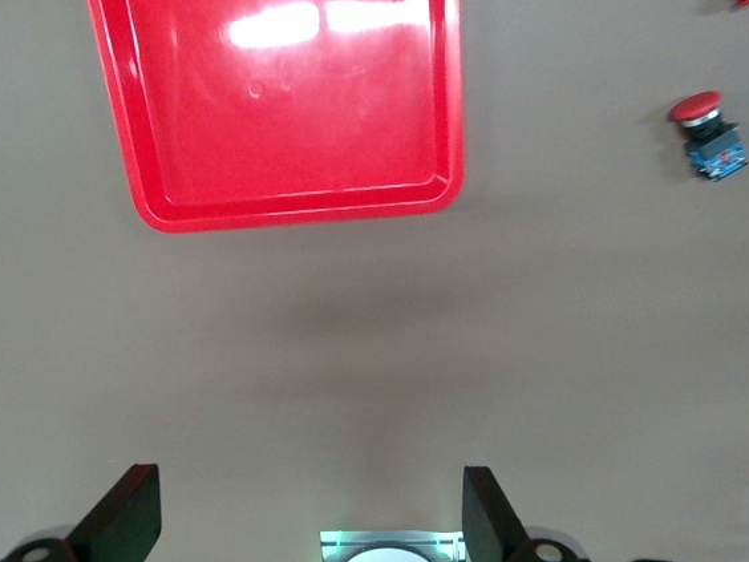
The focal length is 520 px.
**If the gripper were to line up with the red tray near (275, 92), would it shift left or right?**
left

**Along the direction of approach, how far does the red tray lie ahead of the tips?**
36.4 cm

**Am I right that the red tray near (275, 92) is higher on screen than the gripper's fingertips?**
yes

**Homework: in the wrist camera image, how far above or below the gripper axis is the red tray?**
up 21.9 cm

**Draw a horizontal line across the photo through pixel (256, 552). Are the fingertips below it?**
no

